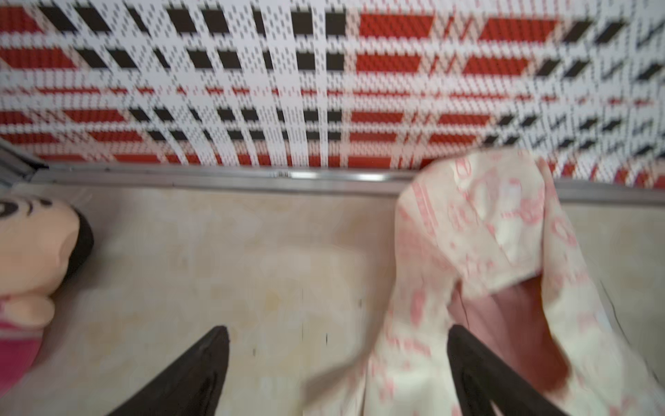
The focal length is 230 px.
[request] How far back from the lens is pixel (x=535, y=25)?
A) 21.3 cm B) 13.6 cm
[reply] A
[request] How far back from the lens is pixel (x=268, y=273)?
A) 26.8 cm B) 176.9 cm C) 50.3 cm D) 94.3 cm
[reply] A
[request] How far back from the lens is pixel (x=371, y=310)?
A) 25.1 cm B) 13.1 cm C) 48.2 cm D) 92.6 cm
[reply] A
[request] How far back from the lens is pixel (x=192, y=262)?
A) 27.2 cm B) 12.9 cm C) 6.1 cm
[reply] A
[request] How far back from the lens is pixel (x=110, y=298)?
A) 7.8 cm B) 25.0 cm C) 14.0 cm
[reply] B
